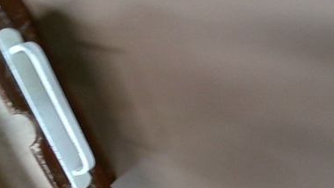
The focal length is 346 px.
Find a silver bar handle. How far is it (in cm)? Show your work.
Location: (46, 116)
Opposite edges: (10, 28), (90, 183)
Span in the image = √((90 - 10)² + (183 - 28)²) = 174 px
Real span ≈ 21.9 cm
Distance from the camera = focal length · real span / span in the image = 346 · 21.9 / 174 = 43.5 cm
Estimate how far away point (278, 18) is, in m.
0.400
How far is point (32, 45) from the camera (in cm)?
39.6
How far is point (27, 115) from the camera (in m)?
0.409
